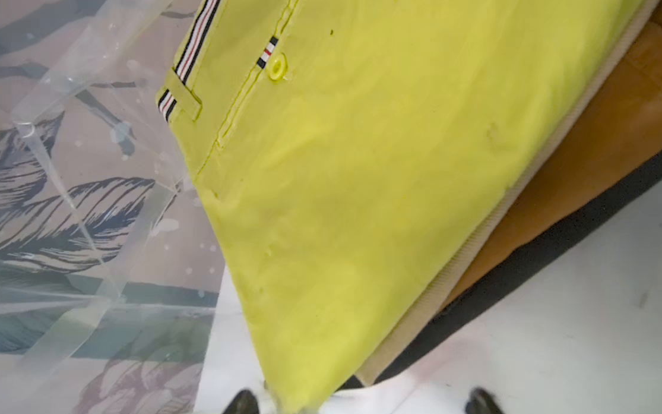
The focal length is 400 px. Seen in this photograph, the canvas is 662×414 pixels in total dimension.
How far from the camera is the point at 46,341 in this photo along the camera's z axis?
0.475 meters

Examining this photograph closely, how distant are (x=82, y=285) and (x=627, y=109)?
21.70 inches

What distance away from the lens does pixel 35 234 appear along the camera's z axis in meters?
0.474

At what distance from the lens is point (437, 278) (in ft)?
0.506

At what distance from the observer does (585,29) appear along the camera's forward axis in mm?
117

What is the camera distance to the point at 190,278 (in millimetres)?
574

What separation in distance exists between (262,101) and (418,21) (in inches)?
4.36

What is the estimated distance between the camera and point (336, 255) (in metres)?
0.184

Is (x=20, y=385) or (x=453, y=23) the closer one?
(x=453, y=23)

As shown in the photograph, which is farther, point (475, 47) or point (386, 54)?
point (386, 54)

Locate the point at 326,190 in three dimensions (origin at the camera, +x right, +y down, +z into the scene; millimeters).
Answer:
(-1, -8, 191)

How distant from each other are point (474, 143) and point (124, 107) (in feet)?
1.698

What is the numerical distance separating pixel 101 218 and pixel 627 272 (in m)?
0.537

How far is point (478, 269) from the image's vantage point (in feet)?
0.547

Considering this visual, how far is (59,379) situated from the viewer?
18.93 inches

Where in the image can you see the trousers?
(555, 173)

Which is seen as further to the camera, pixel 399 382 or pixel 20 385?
pixel 20 385

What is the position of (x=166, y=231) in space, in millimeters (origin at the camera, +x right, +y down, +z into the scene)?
(-220, 29, 559)
